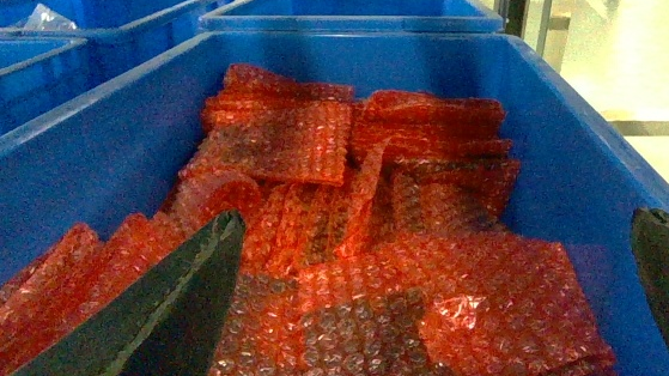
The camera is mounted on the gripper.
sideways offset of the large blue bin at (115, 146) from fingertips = Left by 20.8cm.
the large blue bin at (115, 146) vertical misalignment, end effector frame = Down by 11.5cm.
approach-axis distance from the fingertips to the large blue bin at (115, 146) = 20.6cm.
